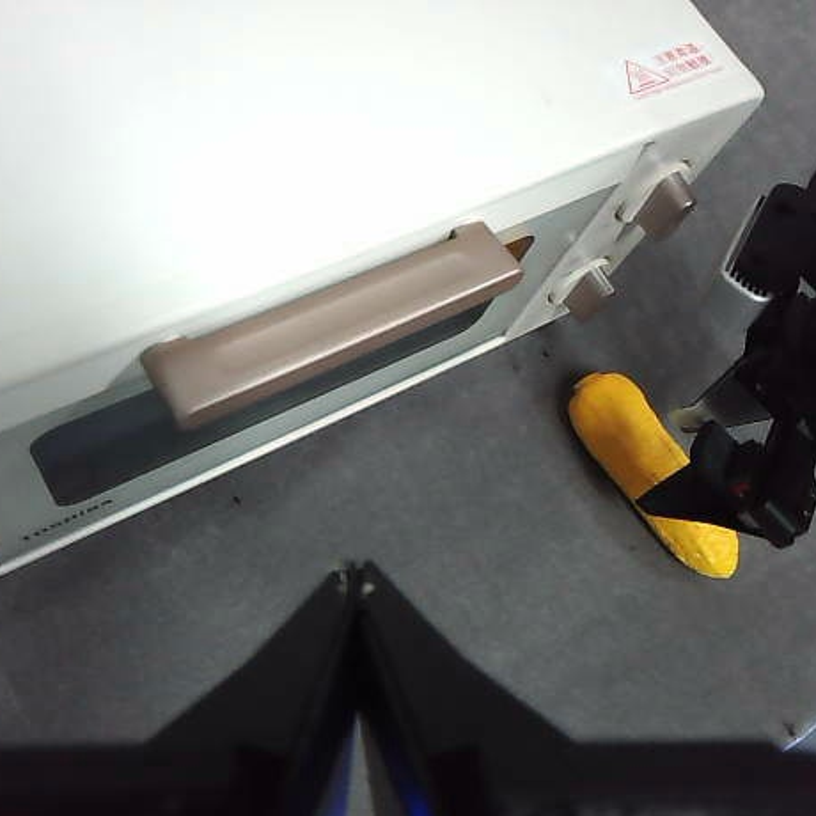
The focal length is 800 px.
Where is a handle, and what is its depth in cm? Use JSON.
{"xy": [210, 376], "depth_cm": 25.2}
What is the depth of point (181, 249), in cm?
25.3
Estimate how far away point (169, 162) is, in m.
0.263
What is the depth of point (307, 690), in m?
0.088
